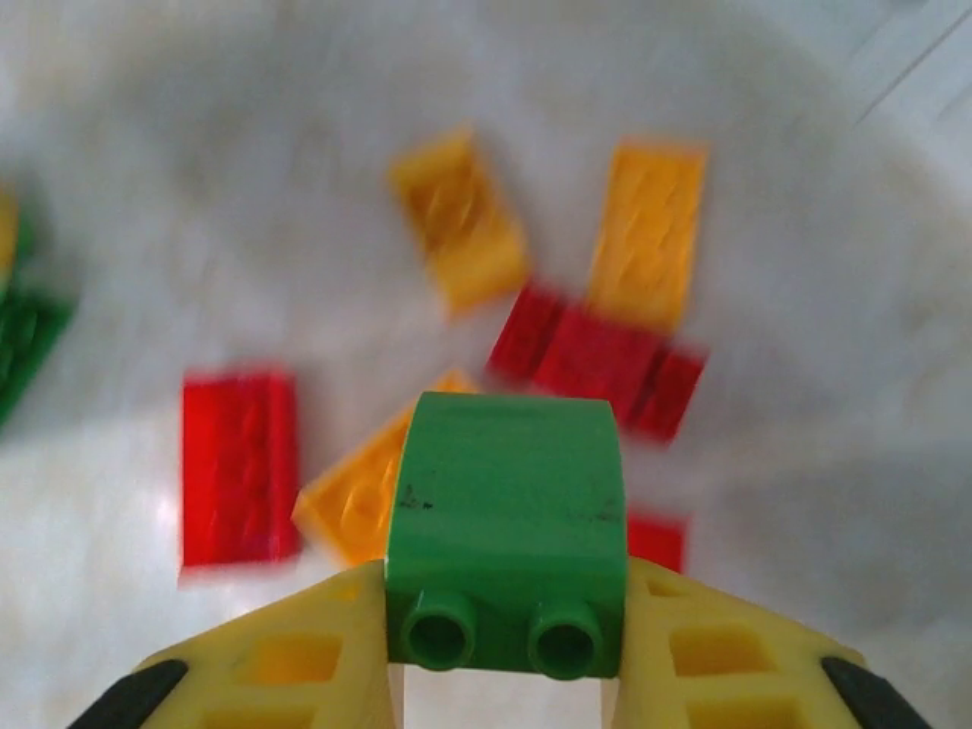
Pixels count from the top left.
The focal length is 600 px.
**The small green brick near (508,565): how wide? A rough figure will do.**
3 cm.

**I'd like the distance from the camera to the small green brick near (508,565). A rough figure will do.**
8 cm.

